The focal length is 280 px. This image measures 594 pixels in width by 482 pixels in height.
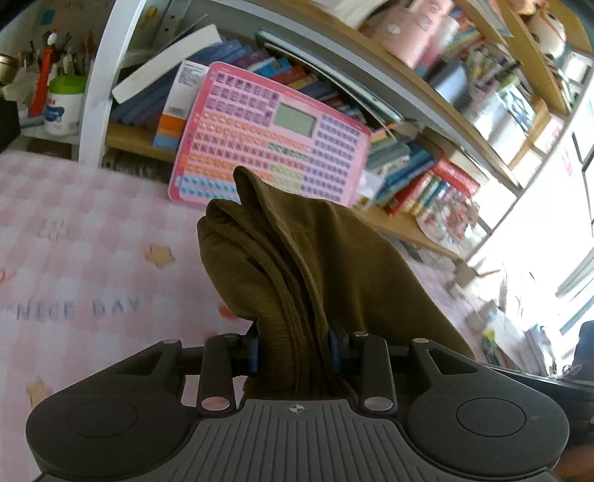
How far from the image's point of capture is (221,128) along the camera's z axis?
35.2 centimetres

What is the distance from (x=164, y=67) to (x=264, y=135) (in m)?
0.181

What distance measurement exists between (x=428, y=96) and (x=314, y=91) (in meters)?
0.202

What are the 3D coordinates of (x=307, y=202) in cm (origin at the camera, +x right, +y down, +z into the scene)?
(0.6, -3.2, 16.6)

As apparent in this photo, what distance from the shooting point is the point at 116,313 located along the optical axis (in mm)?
208

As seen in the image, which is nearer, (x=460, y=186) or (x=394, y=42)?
(x=394, y=42)

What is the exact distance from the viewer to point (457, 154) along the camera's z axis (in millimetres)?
545

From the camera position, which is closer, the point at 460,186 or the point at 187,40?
the point at 187,40

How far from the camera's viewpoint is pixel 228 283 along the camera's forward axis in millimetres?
142

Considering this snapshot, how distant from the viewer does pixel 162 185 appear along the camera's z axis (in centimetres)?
37.2

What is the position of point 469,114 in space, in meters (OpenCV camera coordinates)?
(0.317, -0.262, 0.395)

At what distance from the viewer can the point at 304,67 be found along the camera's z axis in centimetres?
38.9

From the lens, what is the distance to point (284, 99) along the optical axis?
1.235 feet

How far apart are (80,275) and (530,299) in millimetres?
2018

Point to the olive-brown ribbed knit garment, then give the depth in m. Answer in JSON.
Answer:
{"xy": [297, 267], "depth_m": 0.139}

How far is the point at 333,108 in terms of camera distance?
16.48 inches

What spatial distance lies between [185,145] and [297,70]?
0.226m

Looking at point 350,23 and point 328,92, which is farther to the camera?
point 328,92
